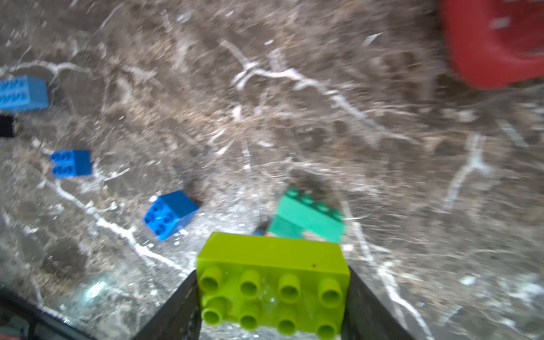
**how far do the fingers have to go forward to get to the dark blue square brick at pixel x=172, y=210**
Approximately 9.6 centimetres

**Do you need to move left to be aligned with the dark blue square brick at pixel x=172, y=210?**
Yes

